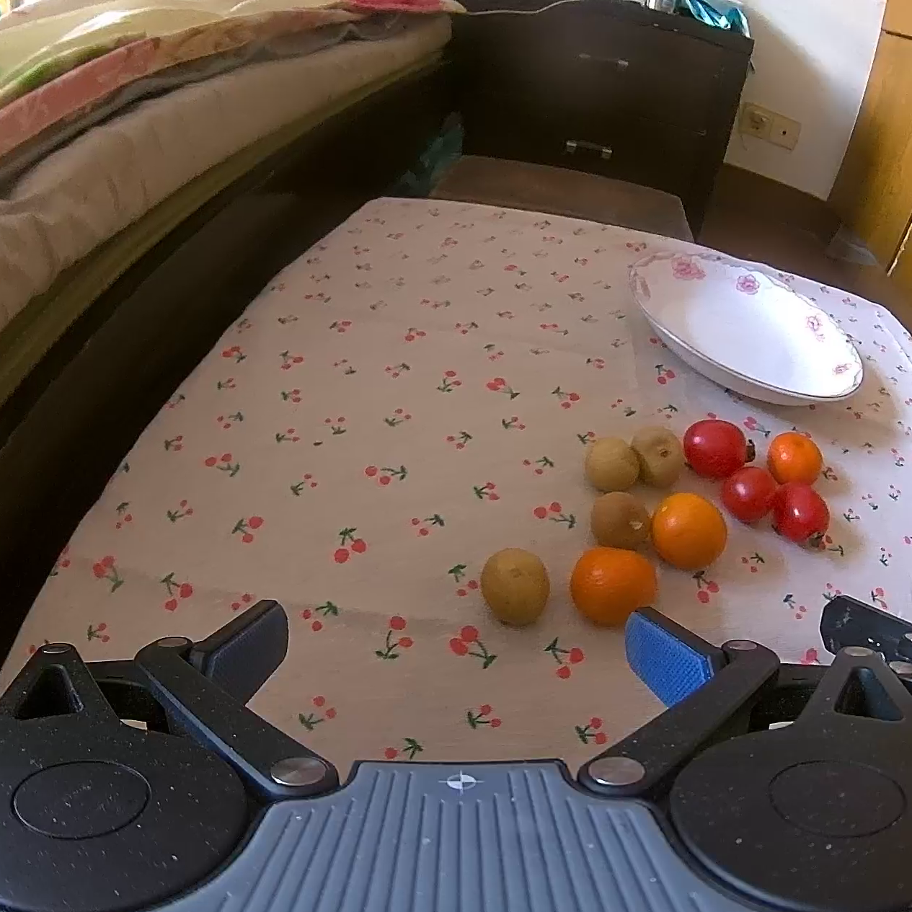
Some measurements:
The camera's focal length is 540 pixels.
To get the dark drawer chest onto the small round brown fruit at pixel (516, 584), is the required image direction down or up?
down
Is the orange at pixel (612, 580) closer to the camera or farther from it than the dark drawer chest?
closer
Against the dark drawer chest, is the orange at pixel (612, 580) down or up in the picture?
down
